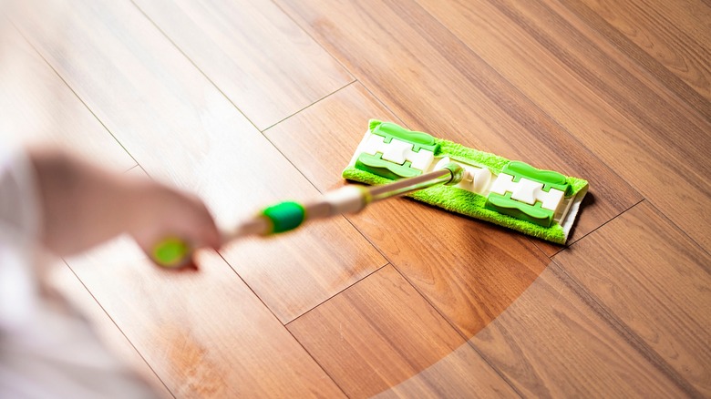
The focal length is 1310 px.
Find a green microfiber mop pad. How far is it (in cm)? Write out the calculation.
Position in the image: (468, 197)
Edges: (355, 153), (572, 219)
Apparent span = √((572 - 355)² + (219 - 153)²) = 227 px
Real span ≈ 36.7 cm
Depth = focal length × real span / apparent span = 1310 × 36.7 / 227 = 211.8 cm
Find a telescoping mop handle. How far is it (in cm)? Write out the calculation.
Position in the image: (309, 211)
Edges: (153, 255), (459, 168)
Apparent span = √((459 - 153)² + (255 - 168)²) = 318 px
Real span ≈ 41.0 cm
Depth = focal length × real span / apparent span = 1310 × 41.0 / 318 = 168.9 cm
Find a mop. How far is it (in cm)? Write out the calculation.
Position in the image: (428, 185)
Edges: (155, 247), (585, 181)
Apparent span = √((585 - 155)² + (247 - 181)²) = 435 px
Real span ≈ 70.3 cm
Depth = focal length × real span / apparent span = 1310 × 70.3 / 435 = 211.7 cm
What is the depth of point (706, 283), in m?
2.034
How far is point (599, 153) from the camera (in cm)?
220.6
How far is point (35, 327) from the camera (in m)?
1.595
